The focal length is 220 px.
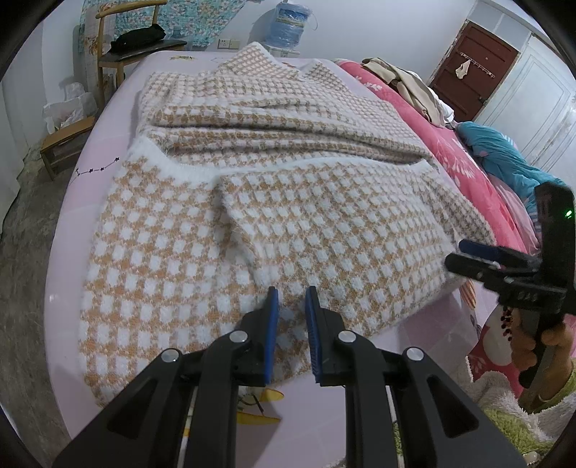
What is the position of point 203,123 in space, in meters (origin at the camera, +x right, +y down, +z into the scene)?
(-0.077, -0.109, 0.171)

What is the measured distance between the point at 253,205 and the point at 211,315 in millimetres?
74

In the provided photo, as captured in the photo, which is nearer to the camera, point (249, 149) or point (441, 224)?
point (249, 149)

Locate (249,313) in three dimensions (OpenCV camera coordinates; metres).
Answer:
(-0.017, 0.031, 0.093)

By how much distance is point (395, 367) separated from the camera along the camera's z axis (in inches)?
2.52

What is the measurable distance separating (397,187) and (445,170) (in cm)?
27.6

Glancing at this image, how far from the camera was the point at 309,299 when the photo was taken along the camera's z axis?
0.106 m

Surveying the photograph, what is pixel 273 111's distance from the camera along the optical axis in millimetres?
198

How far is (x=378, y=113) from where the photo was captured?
0.327m

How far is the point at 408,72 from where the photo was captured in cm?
53.4

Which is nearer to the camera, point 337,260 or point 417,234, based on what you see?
point 337,260

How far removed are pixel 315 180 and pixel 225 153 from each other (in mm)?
86

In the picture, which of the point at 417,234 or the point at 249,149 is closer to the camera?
the point at 417,234

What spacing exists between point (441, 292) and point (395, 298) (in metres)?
0.076

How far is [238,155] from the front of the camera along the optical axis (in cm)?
18.7

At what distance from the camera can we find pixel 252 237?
0.128 meters

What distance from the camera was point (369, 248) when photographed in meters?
0.139

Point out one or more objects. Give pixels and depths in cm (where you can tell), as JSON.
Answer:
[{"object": "pink bed", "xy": [72, 202]}, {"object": "checked sweater", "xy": [274, 202], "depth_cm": 14.7}]
